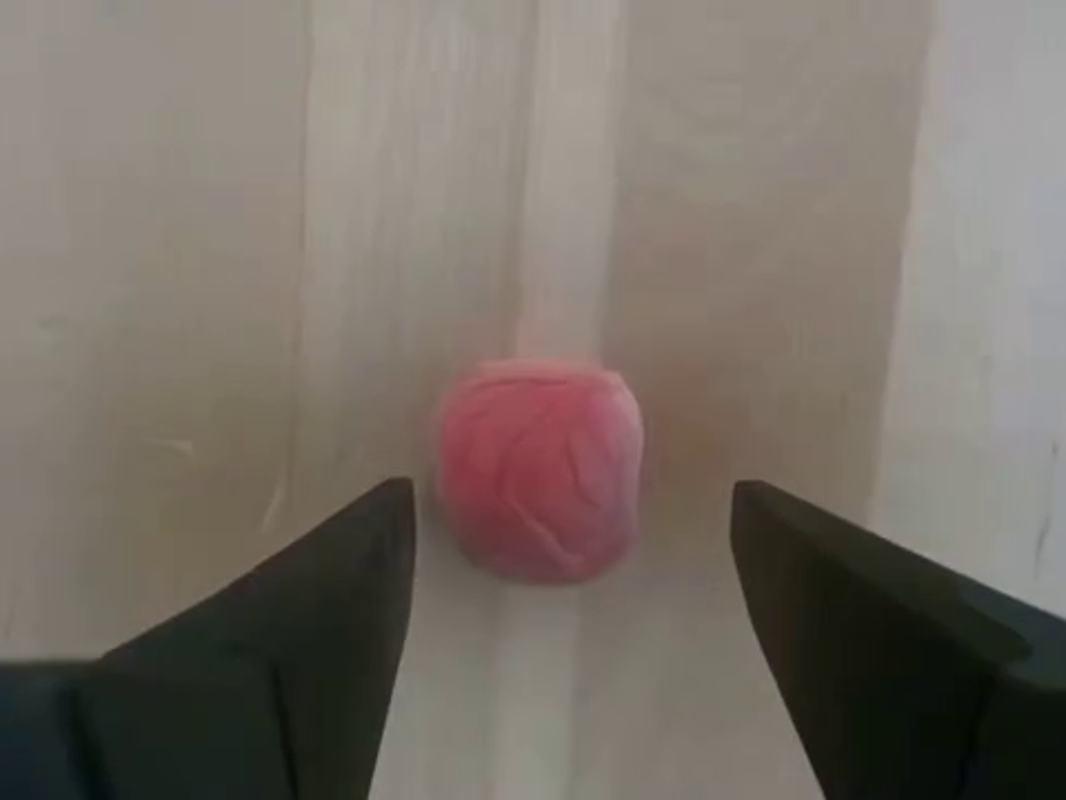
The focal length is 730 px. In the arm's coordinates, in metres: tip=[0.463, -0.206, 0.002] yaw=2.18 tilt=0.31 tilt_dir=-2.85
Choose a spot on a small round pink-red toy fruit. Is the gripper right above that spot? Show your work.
Small round pink-red toy fruit: pixel (540, 470)
Where the gripper would land: (561, 518)
Gap right in the image ~ -0.004 m
Gap up in the image ~ 0.008 m
Image right, in the arm's axes = (cos(yaw), sin(yaw)) = (cos(2.18), sin(2.18)) = (-0.572, 0.820)
Image up, in the arm's axes = (-sin(yaw), cos(yaw)) = (-0.820, -0.572)
Move = gap right * image right + gap up * image up = -0.004 * (-0.572, 0.820) + 0.008 * (-0.820, -0.572) = (-0.004, -0.008) m
Goal = tip + move = (0.463, -0.206) + (-0.004, -0.008) = (0.459, -0.214) m
Distance to move = sqrt((-0.004)**2 + (-0.008)**2) = 0.009 m
Lined up (within 0.02 m)? 0.009 < 0.02, so yes
